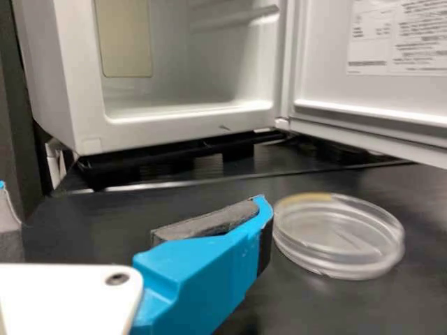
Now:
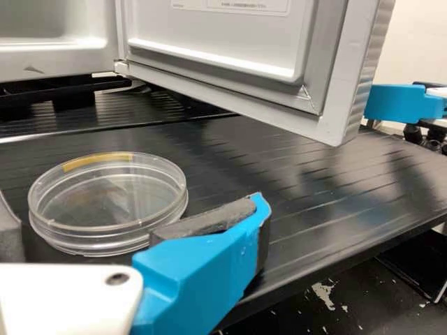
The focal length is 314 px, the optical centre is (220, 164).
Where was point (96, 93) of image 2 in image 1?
[255, 145]
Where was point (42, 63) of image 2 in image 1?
[230, 122]
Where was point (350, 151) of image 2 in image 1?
out of view
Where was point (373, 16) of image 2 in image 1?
out of view
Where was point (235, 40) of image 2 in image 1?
[417, 97]
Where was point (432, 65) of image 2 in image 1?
out of view
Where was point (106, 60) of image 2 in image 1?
[268, 118]
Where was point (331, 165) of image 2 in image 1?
out of view
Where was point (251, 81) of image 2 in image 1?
[434, 133]
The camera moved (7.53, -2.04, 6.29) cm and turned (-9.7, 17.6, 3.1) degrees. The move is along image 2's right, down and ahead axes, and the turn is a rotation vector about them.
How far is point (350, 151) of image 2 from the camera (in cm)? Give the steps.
Match in image 1: out of view, so can't triangulate
Estimated depth ≈ 33.5 cm
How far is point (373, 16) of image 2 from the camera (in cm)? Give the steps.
Match in image 1: out of view, so can't triangulate
Estimated depth ≈ 19.4 cm
